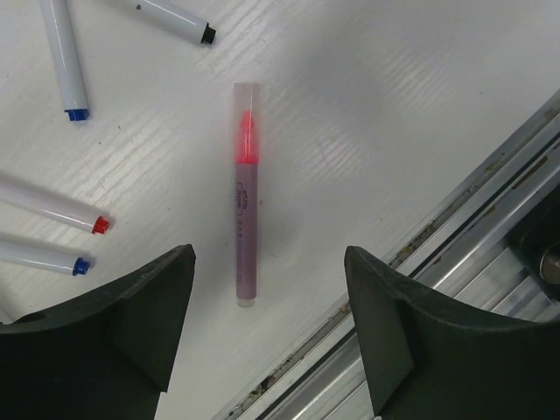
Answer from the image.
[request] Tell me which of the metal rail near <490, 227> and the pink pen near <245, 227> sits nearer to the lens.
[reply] pink pen
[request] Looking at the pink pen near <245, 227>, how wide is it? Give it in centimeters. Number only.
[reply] 1.2
